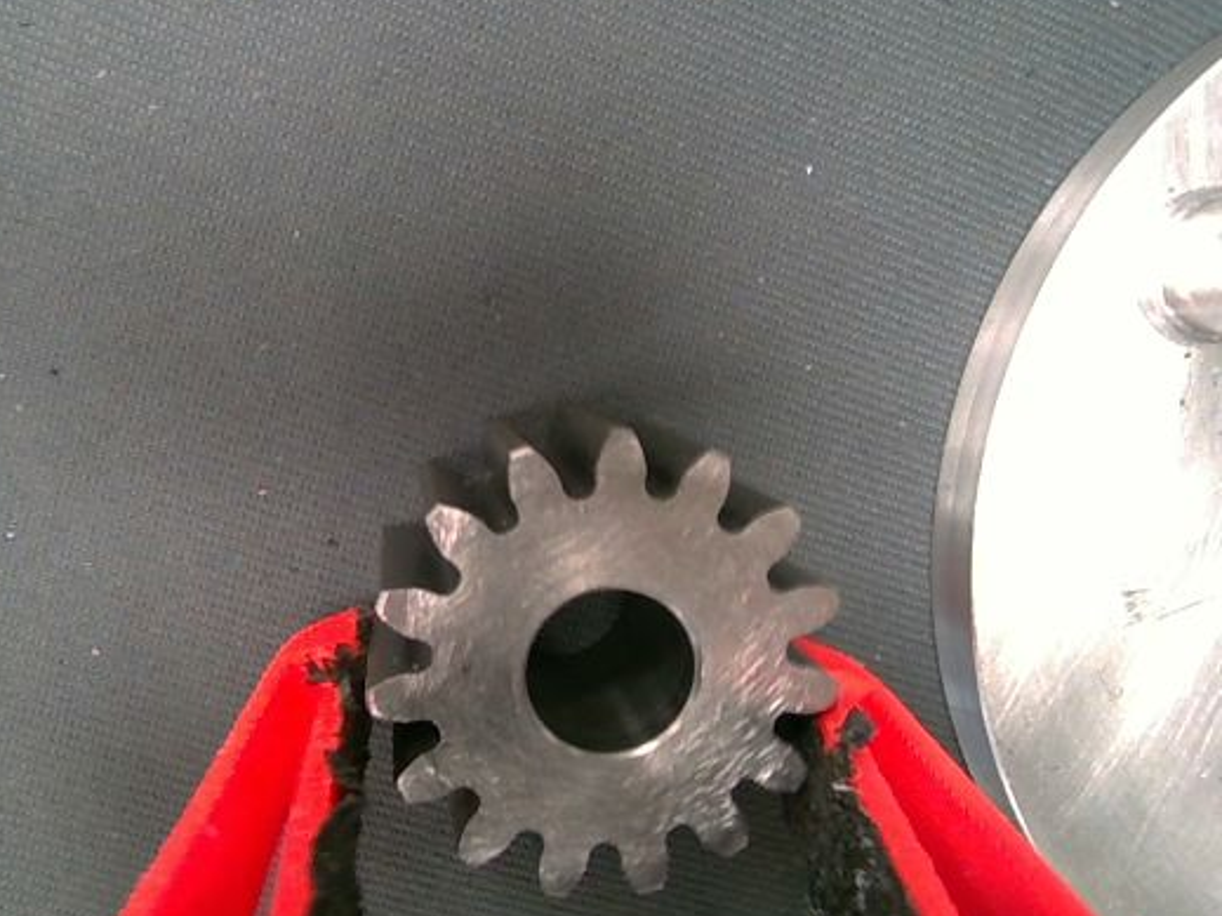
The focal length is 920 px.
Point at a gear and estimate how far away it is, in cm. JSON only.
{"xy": [601, 672], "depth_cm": 9.2}
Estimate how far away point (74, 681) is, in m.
0.099
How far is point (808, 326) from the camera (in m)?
0.102
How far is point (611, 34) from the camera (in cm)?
9.6
